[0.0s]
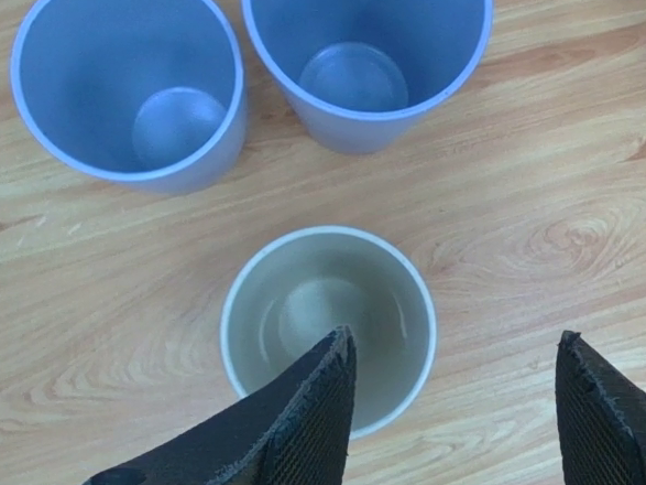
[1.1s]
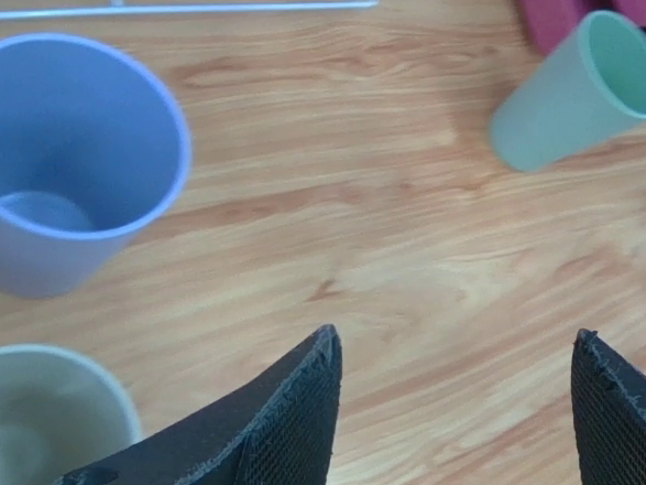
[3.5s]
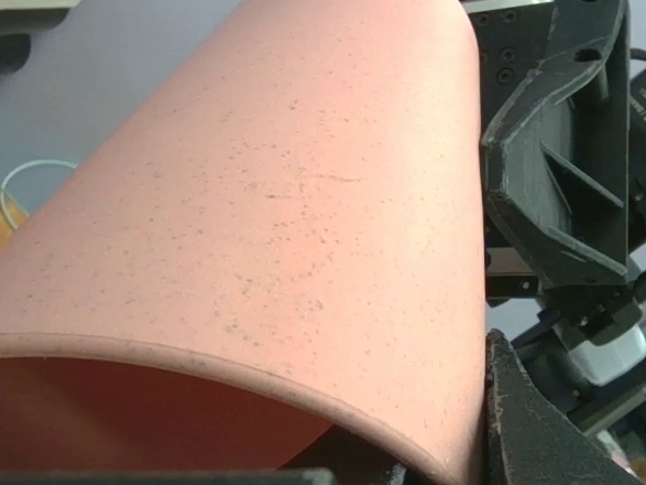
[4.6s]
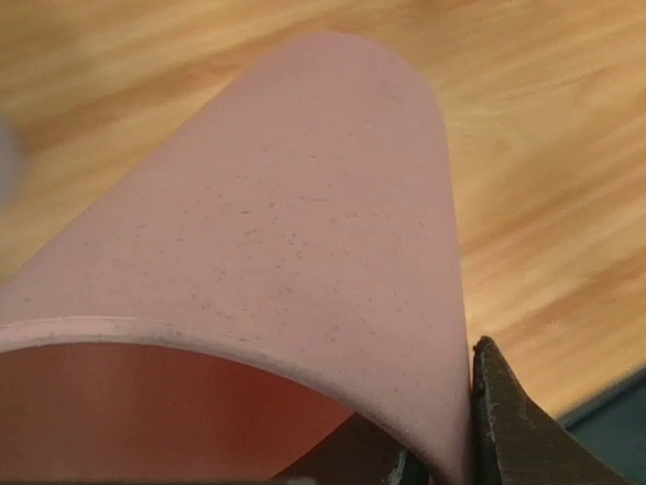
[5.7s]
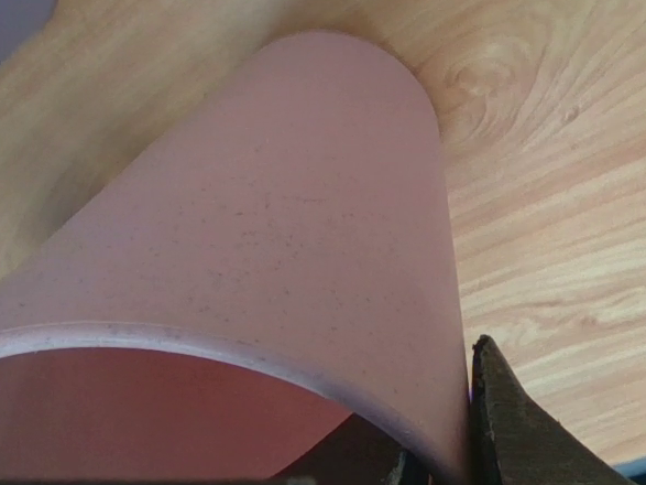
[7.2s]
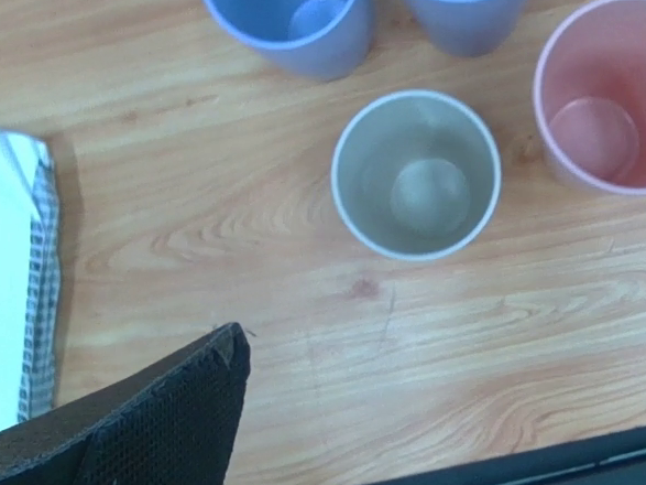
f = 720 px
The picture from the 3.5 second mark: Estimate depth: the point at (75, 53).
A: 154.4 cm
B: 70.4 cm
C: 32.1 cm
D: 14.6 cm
B

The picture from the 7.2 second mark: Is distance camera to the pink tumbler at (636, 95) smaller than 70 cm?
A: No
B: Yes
B

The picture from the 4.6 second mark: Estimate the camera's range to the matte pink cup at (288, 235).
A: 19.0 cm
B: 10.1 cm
B

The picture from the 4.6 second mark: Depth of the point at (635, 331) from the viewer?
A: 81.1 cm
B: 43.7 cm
B

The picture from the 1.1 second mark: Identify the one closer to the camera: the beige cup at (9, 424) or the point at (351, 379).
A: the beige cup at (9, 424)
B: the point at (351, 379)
A

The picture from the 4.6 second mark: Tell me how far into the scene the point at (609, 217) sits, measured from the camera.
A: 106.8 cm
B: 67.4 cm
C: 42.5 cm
C

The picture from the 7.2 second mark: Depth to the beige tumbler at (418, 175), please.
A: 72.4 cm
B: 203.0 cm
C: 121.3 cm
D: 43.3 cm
D

